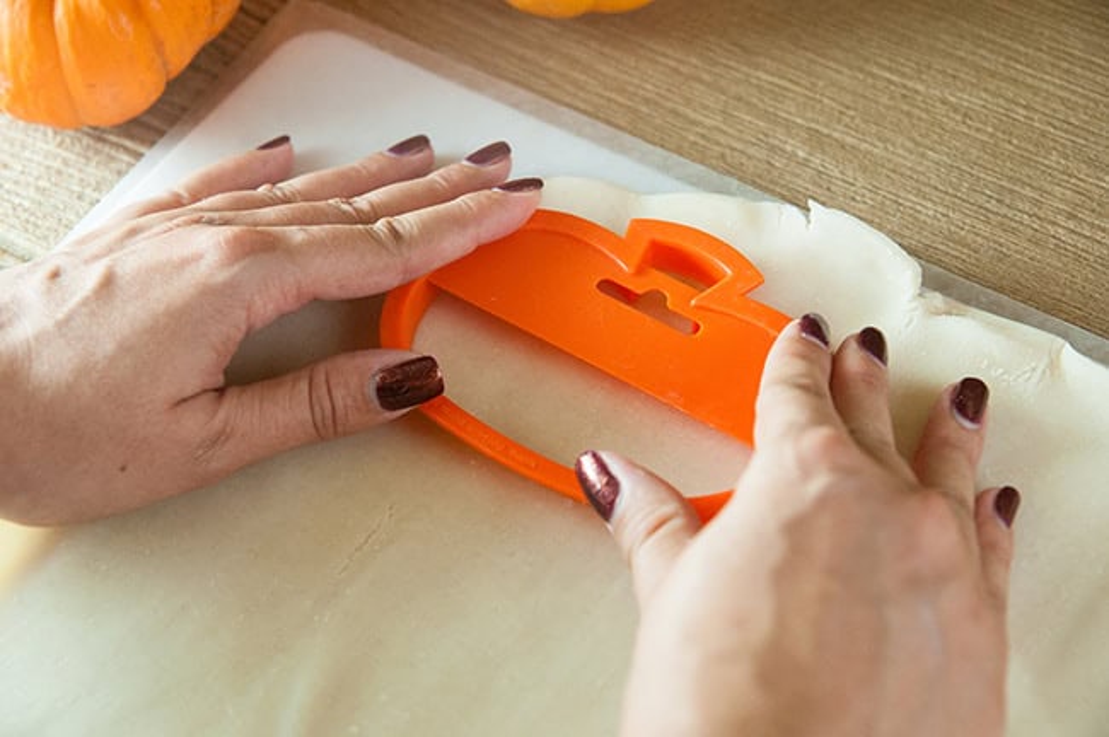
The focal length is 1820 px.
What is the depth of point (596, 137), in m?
0.51
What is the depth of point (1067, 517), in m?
0.41
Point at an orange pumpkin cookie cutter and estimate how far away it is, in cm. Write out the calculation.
Location: (609, 323)
Edge pixels: (388, 302), (773, 336)
Size in pixels = sqrt((773 - 388)^2 + (336 - 302)^2) = 386 px
Actual size: about 9.3 cm
Depth = focal length * actual size / size in pixels = 1820 * 9.3 / 386 = 43.8 cm
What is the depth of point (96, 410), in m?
0.40
